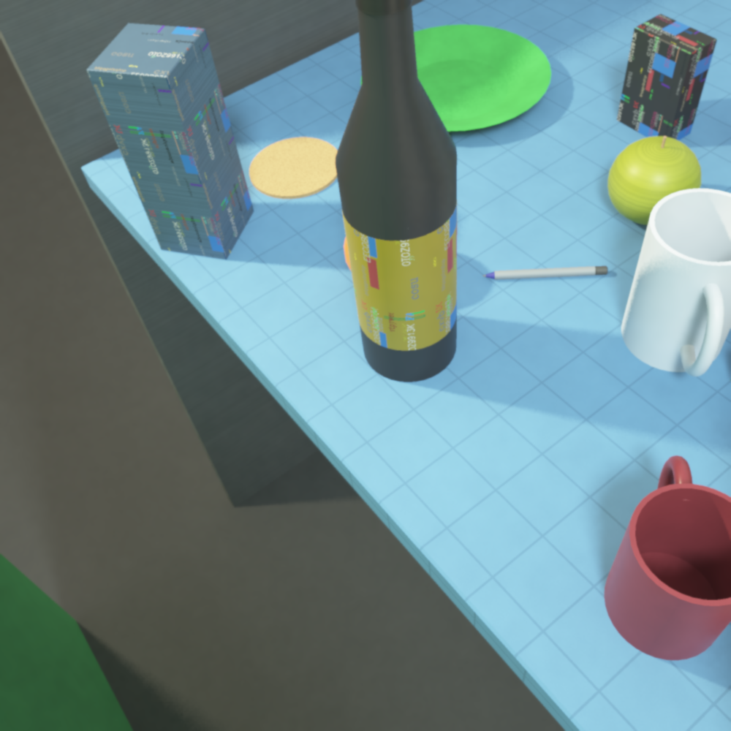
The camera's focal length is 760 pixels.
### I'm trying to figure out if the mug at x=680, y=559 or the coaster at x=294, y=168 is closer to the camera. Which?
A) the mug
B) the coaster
A

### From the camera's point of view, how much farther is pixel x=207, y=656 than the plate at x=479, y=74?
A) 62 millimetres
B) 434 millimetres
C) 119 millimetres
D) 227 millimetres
B

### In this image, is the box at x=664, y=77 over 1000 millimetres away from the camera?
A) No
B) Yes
A

